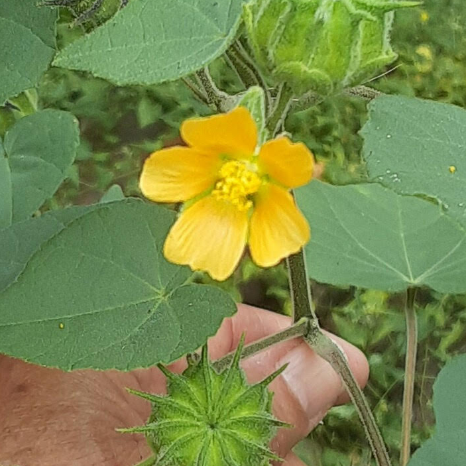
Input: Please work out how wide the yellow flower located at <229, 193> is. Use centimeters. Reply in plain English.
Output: To fit around the yellow flower located at <229, 193>, the fingers should spread 2.9 cm.
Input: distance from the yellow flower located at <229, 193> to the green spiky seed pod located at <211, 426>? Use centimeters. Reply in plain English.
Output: Taking depth into account, the yellow flower located at <229, 193> and the green spiky seed pod located at <211, 426> are 4.5 cm apart.
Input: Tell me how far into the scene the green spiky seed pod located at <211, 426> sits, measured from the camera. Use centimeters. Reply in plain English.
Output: The camera sees the green spiky seed pod located at <211, 426> at a depth of 23.6 cm.
